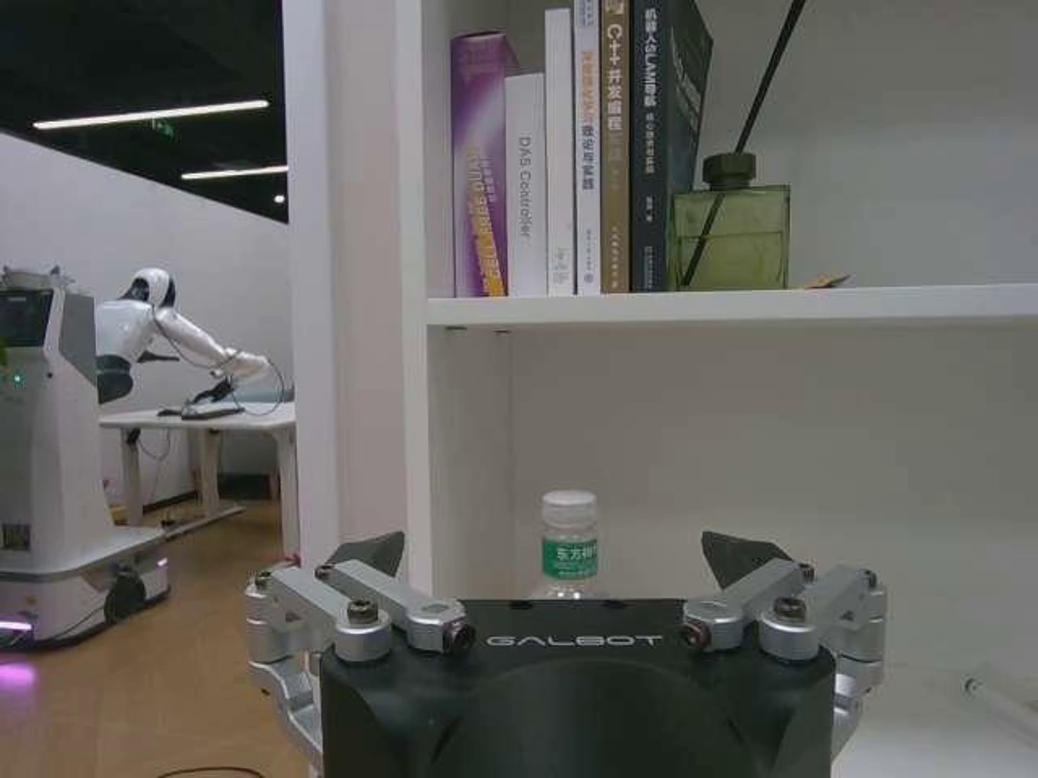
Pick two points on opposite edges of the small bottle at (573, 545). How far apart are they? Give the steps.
True size ~ 3.9 cm
Edge pixels: (542, 545), (597, 545)
Size in the image = 597 - 542 = 55 px
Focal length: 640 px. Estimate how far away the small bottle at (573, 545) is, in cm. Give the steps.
Distance = focal length * true size / size in the image = 640 * 3.9 / 55 = 45.4 cm
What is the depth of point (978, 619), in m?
0.584
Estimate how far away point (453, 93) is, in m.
0.477
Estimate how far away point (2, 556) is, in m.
2.209
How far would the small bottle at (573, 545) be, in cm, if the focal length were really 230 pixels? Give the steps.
Distance = focal length * true size / size in the image = 230 * 3.9 / 55 = 16.3 cm
